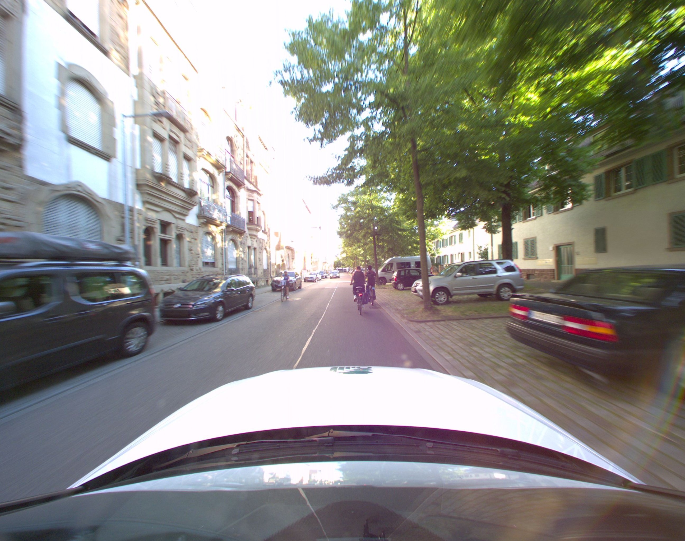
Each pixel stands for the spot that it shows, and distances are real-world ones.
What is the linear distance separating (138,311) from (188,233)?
937 centimetres

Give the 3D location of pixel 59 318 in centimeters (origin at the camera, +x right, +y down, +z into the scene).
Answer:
(-423, 73, 377)

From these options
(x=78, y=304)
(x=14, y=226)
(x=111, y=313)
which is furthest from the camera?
(x=14, y=226)

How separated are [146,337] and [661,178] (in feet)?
62.7

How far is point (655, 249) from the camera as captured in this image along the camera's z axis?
1119cm

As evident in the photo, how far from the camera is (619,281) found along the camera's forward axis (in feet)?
10.7

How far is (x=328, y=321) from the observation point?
783 cm

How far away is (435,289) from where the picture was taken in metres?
10.2

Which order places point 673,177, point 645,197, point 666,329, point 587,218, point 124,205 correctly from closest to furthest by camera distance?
point 666,329
point 124,205
point 673,177
point 645,197
point 587,218

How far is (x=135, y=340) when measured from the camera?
5144 millimetres

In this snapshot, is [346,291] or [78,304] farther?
[346,291]

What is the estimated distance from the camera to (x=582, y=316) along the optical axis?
2948 millimetres

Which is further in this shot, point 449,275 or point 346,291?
point 346,291

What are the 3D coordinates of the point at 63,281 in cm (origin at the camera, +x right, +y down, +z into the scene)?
(-432, 18, 390)

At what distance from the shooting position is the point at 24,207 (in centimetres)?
643

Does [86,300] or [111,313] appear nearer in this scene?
[86,300]

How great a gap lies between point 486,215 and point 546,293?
1581 centimetres

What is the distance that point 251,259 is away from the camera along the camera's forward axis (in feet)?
72.3

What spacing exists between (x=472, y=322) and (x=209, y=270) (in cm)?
1430

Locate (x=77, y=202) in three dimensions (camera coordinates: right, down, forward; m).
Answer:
(-8.35, -2.04, 7.92)

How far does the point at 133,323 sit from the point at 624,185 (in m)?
19.9

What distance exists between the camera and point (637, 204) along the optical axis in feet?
38.9

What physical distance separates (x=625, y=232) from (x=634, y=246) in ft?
2.77
